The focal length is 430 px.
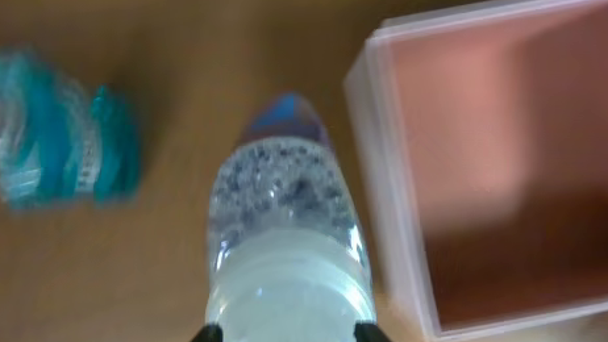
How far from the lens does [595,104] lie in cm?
35.4

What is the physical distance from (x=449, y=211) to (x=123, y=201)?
0.869ft

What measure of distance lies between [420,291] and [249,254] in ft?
0.602

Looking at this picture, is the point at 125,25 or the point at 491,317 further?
the point at 125,25

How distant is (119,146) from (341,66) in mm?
182

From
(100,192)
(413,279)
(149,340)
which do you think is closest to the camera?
(413,279)

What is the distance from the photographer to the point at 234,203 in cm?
11.7

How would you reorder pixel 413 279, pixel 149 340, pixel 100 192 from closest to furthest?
pixel 413 279 → pixel 100 192 → pixel 149 340

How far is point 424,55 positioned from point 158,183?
23.6 centimetres

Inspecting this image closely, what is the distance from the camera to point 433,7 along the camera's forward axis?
35.8 cm

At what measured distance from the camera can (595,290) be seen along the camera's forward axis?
283 millimetres

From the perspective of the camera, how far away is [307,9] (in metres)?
0.354

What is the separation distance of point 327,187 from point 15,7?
0.359 m

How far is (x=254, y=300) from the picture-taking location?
0.092m

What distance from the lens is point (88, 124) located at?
0.849ft

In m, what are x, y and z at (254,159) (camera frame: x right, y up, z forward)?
(-0.014, 0.003, 0.123)

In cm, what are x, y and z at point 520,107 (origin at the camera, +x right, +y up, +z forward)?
(17.7, 5.2, 35.6)

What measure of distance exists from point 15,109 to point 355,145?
234mm

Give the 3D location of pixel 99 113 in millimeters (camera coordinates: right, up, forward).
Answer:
(-137, 38, 284)

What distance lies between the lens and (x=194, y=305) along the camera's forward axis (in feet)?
1.110

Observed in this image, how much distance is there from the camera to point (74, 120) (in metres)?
0.241

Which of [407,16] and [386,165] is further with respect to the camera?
[407,16]
